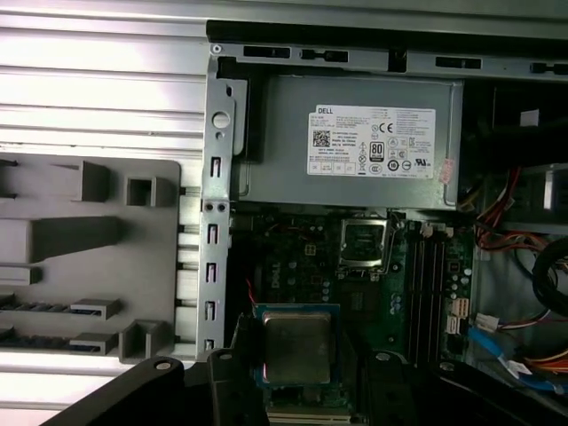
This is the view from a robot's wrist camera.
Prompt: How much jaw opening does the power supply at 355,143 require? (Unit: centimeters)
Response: 7.9 centimeters

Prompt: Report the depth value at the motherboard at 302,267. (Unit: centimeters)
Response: 36.0 centimeters

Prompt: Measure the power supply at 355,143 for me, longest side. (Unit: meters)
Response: 0.121 meters

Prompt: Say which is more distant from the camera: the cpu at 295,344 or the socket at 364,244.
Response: The socket

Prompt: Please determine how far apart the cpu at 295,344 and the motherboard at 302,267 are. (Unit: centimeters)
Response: 20.9 centimeters

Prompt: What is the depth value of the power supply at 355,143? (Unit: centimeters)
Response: 21.6 centimeters

